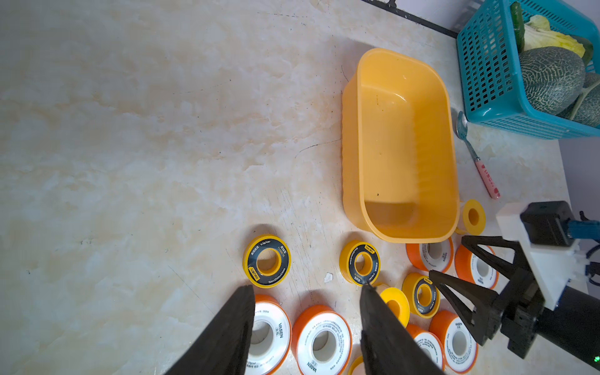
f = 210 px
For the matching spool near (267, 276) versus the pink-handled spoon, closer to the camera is the matching spool.
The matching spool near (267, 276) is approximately 0.05 metres in width.
